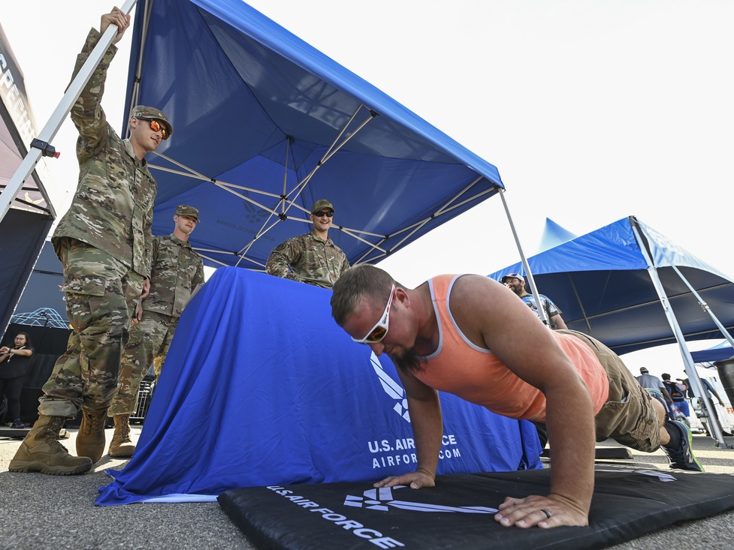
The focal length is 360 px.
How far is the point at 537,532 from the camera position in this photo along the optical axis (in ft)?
2.31

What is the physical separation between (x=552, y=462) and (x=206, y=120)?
12.5ft

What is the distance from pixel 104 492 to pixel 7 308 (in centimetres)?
406

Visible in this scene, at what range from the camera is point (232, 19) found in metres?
2.05

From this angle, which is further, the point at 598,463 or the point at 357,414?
the point at 598,463

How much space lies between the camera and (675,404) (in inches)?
290

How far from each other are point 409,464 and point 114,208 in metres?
1.87

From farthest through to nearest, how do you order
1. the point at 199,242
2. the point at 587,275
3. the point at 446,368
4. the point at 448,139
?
the point at 587,275 > the point at 199,242 > the point at 448,139 > the point at 446,368

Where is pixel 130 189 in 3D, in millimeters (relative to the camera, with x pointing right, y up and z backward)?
(-1276, 462, -1931)

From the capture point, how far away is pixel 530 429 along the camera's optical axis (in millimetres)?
2090

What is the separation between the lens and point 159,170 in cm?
376

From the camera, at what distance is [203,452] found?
4.27 ft

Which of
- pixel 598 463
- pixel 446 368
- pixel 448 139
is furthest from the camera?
pixel 448 139

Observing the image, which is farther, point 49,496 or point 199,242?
point 199,242

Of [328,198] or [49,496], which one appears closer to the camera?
[49,496]

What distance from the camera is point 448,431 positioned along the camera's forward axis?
1.70m

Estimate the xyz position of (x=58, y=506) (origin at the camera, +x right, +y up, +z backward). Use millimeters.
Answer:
(-886, -665, -1026)

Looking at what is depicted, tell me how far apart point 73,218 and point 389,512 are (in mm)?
1816

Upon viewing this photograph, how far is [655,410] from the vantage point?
1.69m

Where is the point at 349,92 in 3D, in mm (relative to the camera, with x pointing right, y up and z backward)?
(-124, 1297, -2557)

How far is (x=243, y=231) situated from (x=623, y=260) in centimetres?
561

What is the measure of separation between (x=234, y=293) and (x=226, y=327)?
16cm

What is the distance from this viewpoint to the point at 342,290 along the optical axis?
1063mm
